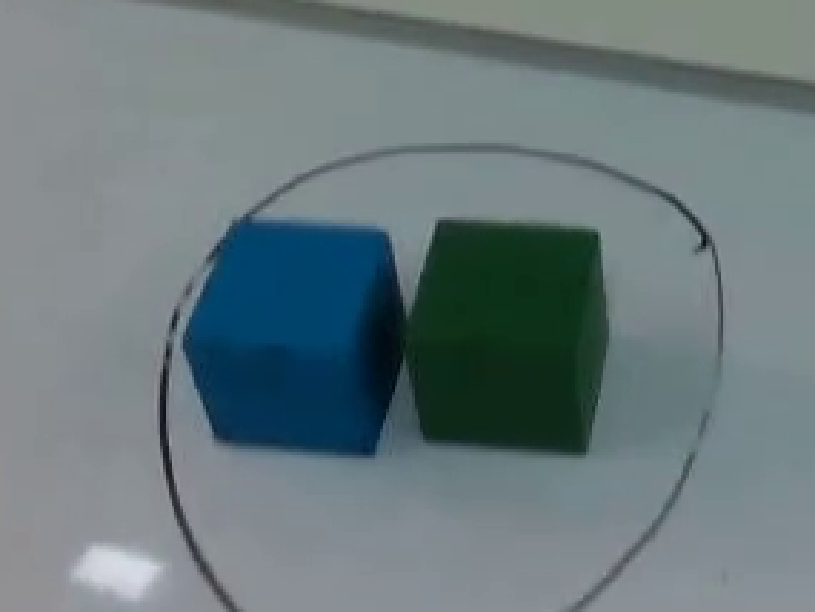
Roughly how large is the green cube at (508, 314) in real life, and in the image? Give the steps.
Real size ≈ 6.5 cm
Endpoints: (499, 444), (515, 224)
Size in pixels = sqrt((515 - 499)^2 + (444 - 224)^2) = 221 px
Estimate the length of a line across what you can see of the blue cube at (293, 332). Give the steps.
Real size ≈ 6.6 cm
Endpoints: (285, 446), (301, 223)
Size in pixels = sqrt((301 - 285)^2 + (446 - 223)^2) = 224 px
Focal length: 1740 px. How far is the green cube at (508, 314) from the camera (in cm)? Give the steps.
Depth = focal length * real size / size in pixels = 1740 * 6.5 / 221 = 51.2 cm
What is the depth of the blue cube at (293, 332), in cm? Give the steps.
Depth = focal length * real size / size in pixels = 1740 * 6.6 / 224 = 51.3 cm
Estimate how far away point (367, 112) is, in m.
0.648
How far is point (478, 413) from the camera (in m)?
0.509
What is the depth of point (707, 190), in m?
0.602
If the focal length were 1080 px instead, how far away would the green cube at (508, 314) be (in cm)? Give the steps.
Depth = focal length * real size / size in pixels = 1080 * 6.5 / 221 = 31.8 cm
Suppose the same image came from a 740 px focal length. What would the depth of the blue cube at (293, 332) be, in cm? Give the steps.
Depth = focal length * real size / size in pixels = 740 * 6.6 / 224 = 21.8 cm
